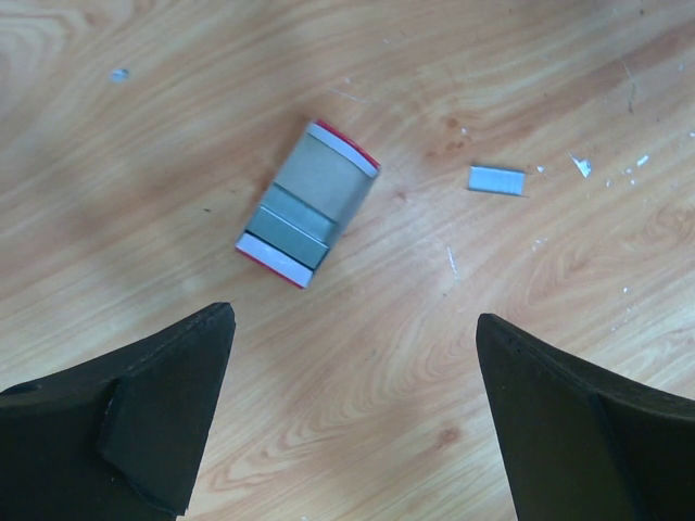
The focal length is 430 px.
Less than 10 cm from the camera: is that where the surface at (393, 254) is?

No

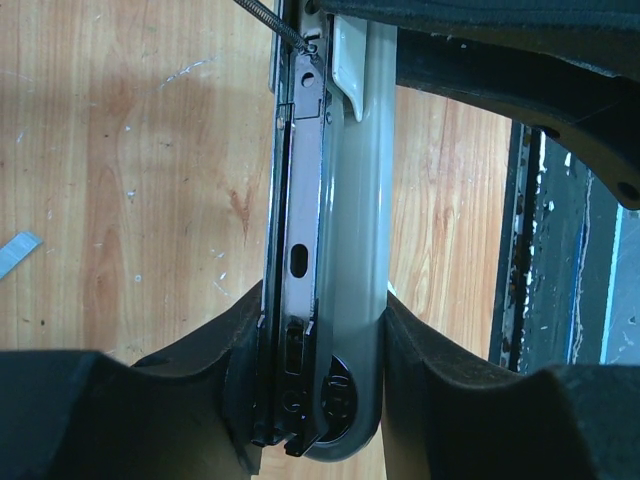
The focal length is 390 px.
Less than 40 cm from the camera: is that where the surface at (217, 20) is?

Yes

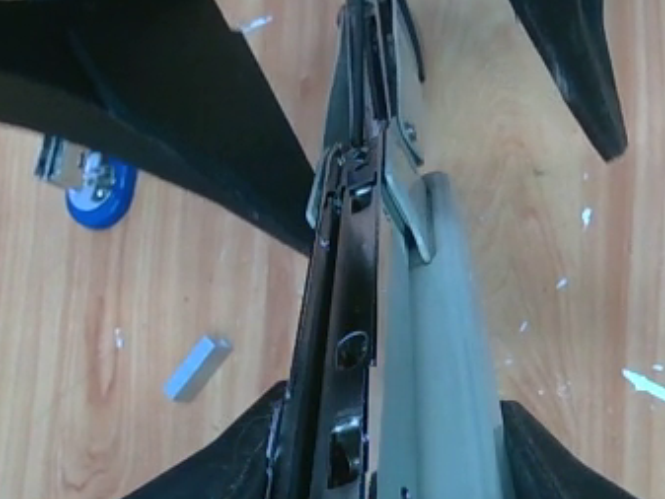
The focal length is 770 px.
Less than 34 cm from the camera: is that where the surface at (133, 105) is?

Yes

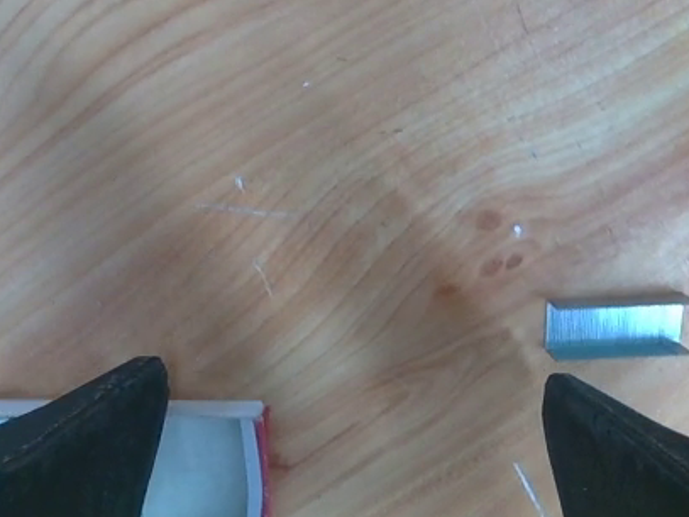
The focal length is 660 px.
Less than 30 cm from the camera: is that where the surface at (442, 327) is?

Yes

